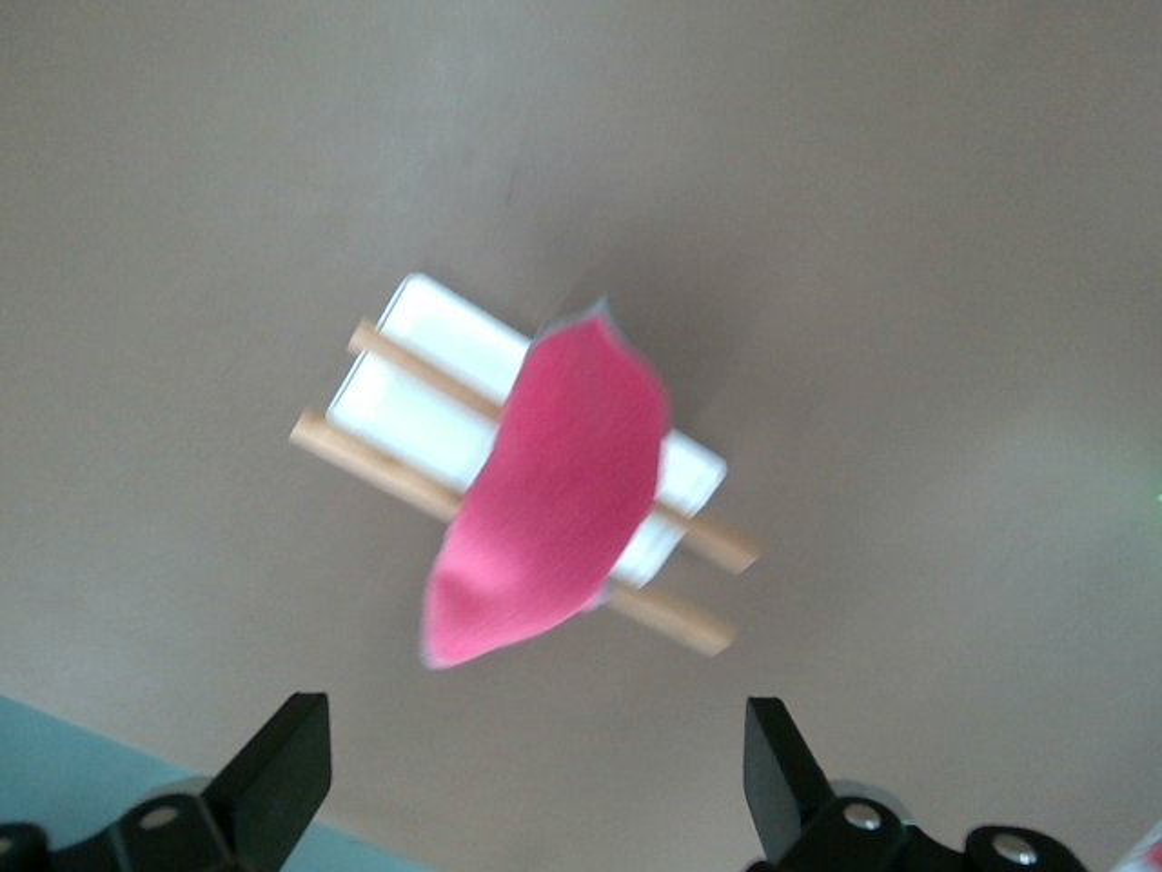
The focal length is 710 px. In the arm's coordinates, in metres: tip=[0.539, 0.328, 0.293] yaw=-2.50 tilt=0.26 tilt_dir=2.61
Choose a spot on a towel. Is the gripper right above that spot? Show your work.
Towel: pixel (554, 507)
Where the gripper would land: (526, 475)
Gap right in the image ≈ 0.011 m
Gap up in the image ≈ -0.013 m
Image right, in the arm's axes = (cos(yaw), sin(yaw)) = (cos(-2.50), sin(-2.50)) = (-0.801, -0.598)
Image up, in the arm's axes = (-sin(yaw), cos(yaw)) = (0.598, -0.801)
Move = gap right × image right + gap up × image up = 0.011 × (-0.801, -0.598) + (-0.013) × (0.598, -0.801) = (-0.017, 0.004) m
Target = tip + move = (0.539, 0.328) + (-0.017, 0.004) = (0.522, 0.332) m
Length of the move = √((-0.017)² + 0.004²) = 0.017 m
Lined up (within 0.02 m)? 0.017 < 0.02, so yes
